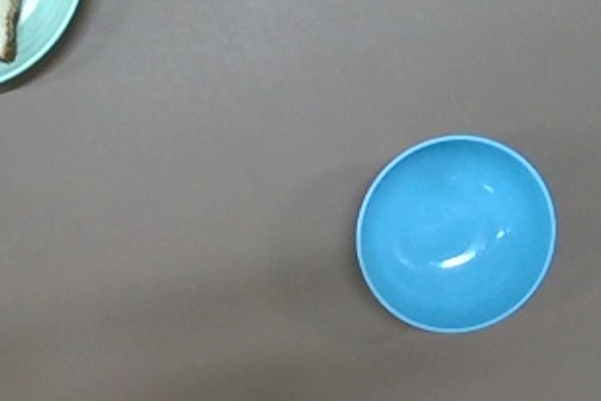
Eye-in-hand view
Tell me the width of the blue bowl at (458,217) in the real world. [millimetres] 134
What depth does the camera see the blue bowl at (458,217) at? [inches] 22
